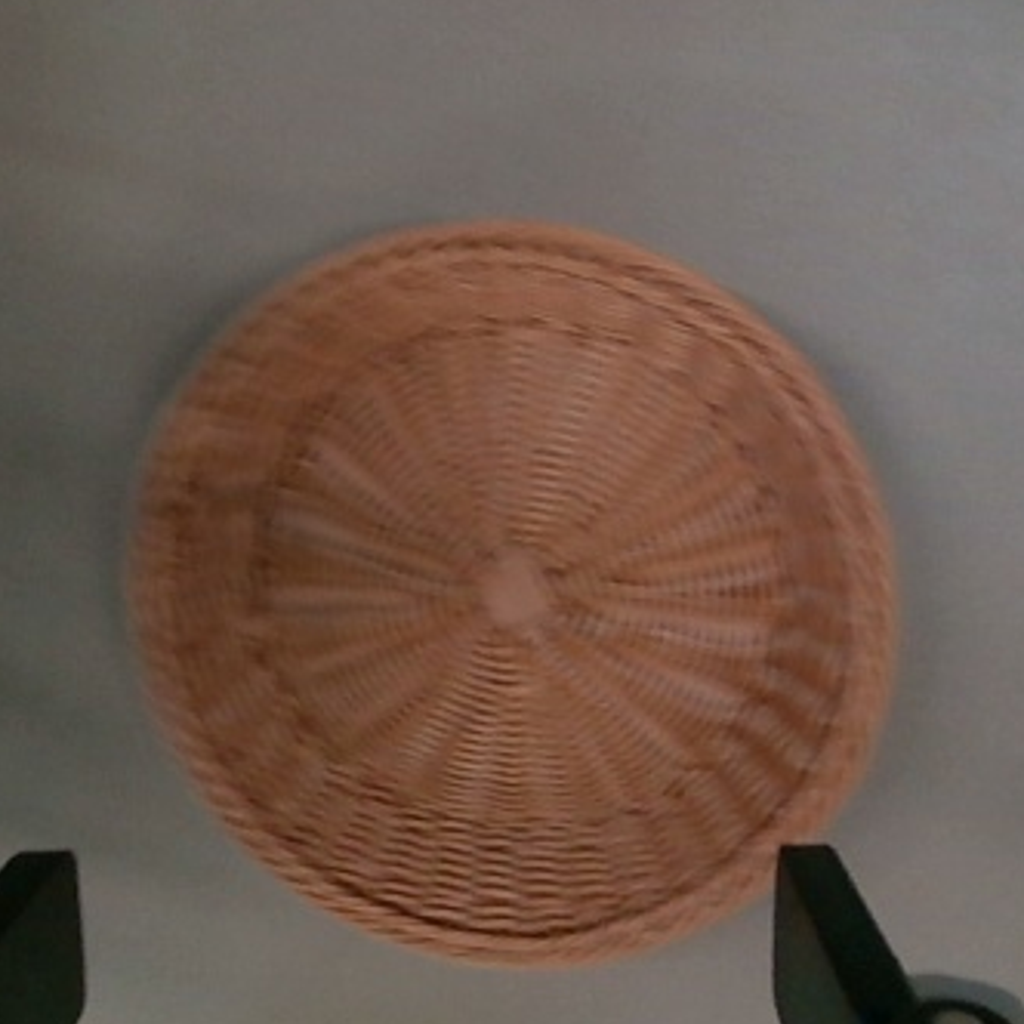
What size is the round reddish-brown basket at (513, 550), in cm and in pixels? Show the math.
True span ≈ 29.0 cm
Opposite edges: (134, 595), (892, 595)
Apparent span = 892 − 134 = 758 px
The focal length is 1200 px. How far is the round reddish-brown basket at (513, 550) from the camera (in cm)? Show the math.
Distance from the camera = focal length × true span ÷ apparent span = 1200 × 29.0 ÷ 758 = 45.9 cm
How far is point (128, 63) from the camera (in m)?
0.482
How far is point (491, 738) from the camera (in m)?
0.506
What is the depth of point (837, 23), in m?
0.452
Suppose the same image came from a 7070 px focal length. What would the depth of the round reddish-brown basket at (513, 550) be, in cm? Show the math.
Distance from the camera = focal length × true span ÷ apparent span = 7070 × 29.0 ÷ 758 = 270.5 cm
